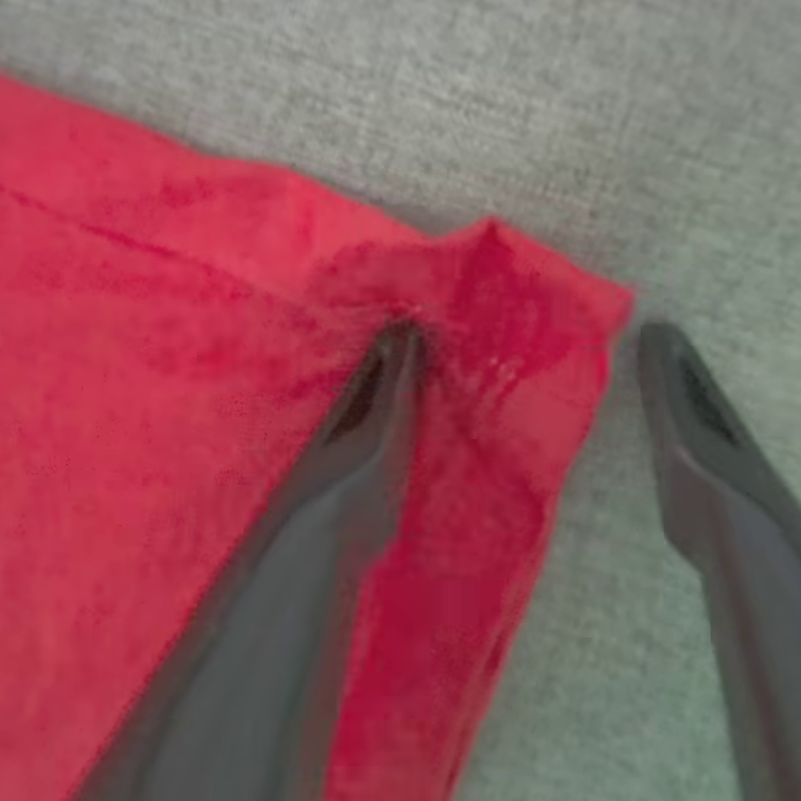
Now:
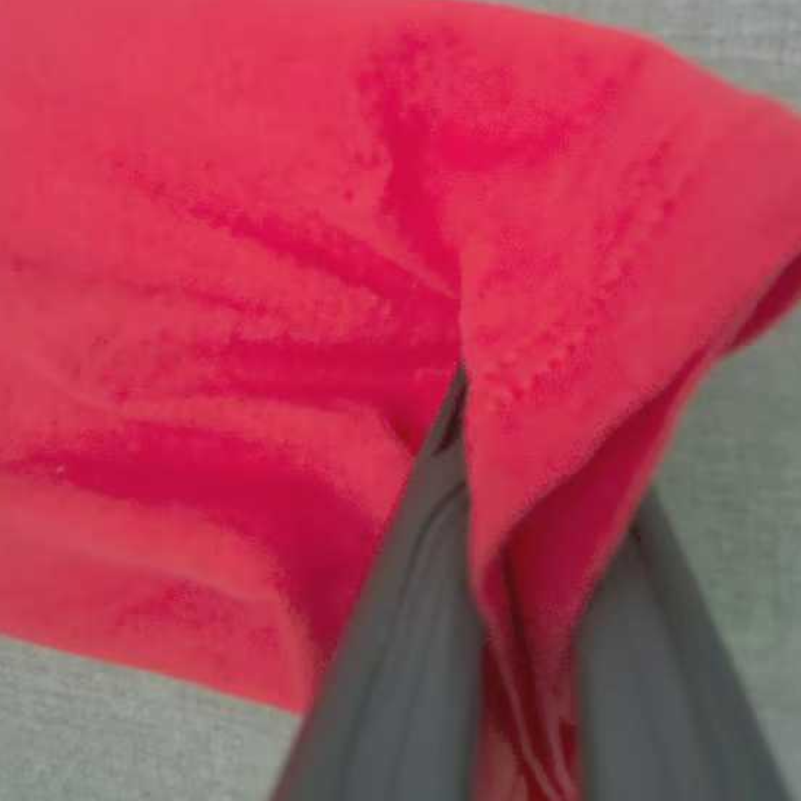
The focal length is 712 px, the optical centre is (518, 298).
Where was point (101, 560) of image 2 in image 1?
out of view
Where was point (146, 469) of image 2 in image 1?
out of view
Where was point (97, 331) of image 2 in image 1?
out of view
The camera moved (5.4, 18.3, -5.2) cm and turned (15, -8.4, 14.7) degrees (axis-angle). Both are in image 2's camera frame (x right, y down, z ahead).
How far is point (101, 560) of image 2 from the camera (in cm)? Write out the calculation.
Same point in image 1: out of view, so can't triangulate
Depth ≈ 12.8 cm
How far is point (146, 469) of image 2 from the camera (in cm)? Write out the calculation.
Same point in image 1: out of view, so can't triangulate
Depth ≈ 12.7 cm
